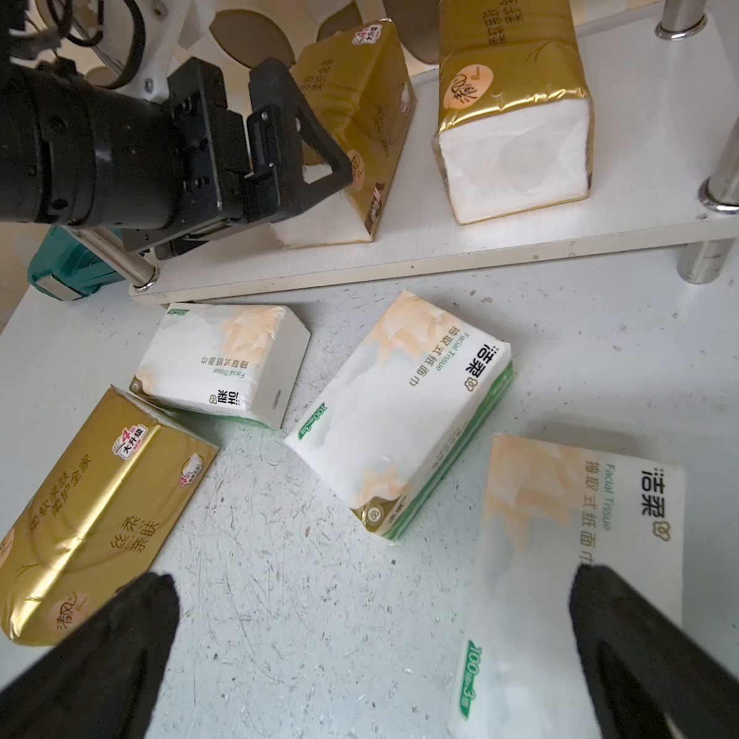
If a crop mistakenly cut the gold tissue pack at [86, 537] out of the photo, which half was kept, left or right? Right.
If the white tissue pack at [574, 506] were slid straight toward the gold tissue pack at [86, 537], would it move left or right across the image? Left.
Which way, right or left, should a helper shove the white tissue pack at [574, 506], as seen by the camera, so the gap between it and the gripper grows? Right.
